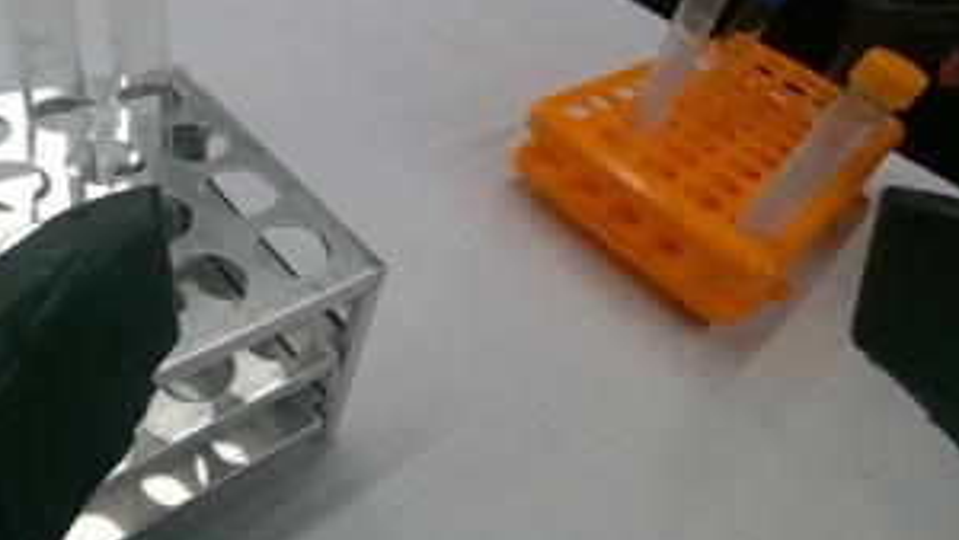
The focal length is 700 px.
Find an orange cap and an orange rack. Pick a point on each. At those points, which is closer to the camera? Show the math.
Orange cap: pixel (890, 78), depth ≈ 22.5 cm
Orange rack: pixel (653, 190), depth ≈ 28.5 cm
Compare the depths: 22.5 < 28.5
Closer to the camera: orange cap
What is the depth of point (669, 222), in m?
0.279
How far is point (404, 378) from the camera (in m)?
0.239
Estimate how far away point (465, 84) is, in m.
0.411
